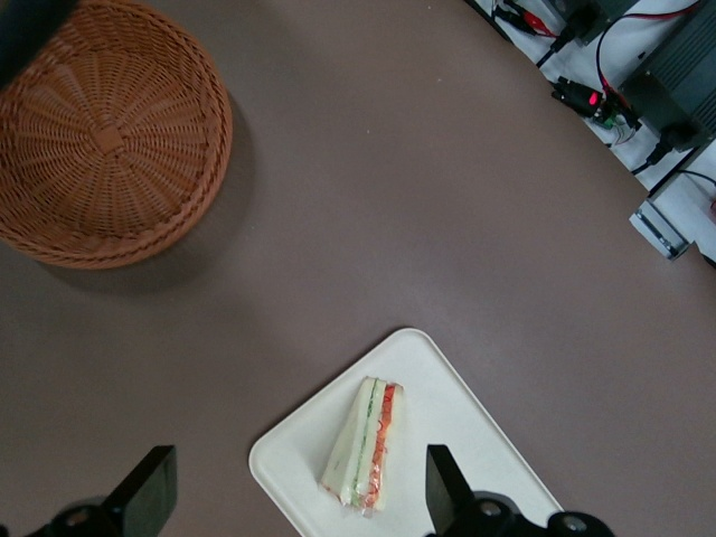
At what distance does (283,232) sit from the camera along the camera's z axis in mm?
522

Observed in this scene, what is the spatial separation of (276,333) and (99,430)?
22.9 cm

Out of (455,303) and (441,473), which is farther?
(455,303)

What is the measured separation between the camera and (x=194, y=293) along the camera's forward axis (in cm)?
51.0

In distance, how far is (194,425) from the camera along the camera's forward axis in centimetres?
50.3

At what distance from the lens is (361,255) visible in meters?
0.528

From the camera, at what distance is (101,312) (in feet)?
1.647

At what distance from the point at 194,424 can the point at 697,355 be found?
628 millimetres

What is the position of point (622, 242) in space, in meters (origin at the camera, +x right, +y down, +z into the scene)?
(0.333, -0.041, 0.550)

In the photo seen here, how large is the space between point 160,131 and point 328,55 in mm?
222

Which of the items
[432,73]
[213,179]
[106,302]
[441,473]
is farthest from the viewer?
[432,73]

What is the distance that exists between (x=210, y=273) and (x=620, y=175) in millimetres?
528

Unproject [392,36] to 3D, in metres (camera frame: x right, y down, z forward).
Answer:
(0.039, -0.301, 0.545)

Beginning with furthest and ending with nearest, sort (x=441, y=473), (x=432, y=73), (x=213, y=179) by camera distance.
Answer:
(x=432, y=73)
(x=213, y=179)
(x=441, y=473)

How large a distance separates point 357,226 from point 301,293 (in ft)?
0.346

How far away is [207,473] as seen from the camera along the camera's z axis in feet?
1.644

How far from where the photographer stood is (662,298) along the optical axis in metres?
0.549

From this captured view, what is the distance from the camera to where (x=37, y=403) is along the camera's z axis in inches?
19.37

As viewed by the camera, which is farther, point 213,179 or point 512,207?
point 512,207

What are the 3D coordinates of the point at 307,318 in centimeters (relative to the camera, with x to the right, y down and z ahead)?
(-6.5, 5.3, 51.9)

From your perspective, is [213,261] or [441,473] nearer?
[441,473]

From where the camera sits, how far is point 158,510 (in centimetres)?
12.9

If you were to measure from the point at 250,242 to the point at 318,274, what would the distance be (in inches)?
3.54
